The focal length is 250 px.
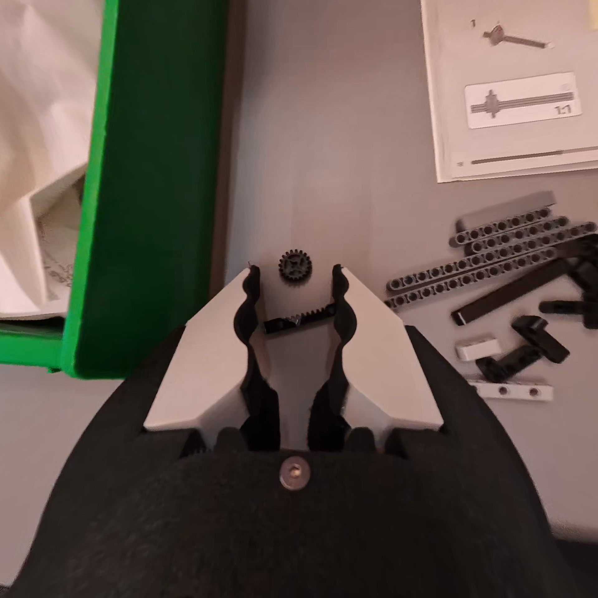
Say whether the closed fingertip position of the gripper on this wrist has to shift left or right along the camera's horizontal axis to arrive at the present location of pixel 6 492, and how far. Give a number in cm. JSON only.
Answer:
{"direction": "left", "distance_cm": 19.8}

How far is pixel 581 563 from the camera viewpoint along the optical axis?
12.9 centimetres

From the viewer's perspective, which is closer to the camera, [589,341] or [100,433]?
[100,433]

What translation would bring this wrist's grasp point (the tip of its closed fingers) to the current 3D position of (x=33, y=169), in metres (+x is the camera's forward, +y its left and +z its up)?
(-0.084, 0.072, 0.021)

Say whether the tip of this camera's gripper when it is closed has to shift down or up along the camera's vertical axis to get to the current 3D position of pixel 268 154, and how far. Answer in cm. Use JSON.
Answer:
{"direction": "up", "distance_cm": 8.3}

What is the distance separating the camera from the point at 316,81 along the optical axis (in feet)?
0.553

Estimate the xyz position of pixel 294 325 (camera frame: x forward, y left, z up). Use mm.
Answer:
(154, 3, -16)

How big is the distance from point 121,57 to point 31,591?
118 millimetres

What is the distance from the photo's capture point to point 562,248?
0.144 m

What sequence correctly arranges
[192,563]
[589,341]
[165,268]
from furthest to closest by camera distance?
[589,341], [165,268], [192,563]

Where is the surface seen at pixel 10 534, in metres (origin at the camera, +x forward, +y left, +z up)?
(0.168, 0.194, -0.158)

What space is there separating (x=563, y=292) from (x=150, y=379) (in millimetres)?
215

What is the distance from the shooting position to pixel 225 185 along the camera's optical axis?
170 mm

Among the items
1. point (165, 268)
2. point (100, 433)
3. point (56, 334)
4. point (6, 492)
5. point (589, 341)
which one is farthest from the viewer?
point (6, 492)

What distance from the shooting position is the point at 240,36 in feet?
0.573

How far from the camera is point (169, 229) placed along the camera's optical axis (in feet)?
0.345

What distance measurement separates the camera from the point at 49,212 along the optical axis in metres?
0.079

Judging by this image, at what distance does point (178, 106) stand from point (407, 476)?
14.9cm

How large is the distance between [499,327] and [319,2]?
245 millimetres

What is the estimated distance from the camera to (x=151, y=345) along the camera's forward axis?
0.095 meters

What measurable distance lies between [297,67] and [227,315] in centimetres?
18.1

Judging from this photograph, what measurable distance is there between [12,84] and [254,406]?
4.09 inches

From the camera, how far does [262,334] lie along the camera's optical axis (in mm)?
162

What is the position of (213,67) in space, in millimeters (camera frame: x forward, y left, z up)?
(149, 51, 138)

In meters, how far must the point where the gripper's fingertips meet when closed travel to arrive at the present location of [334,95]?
0.124

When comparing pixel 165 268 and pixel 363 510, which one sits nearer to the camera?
pixel 363 510
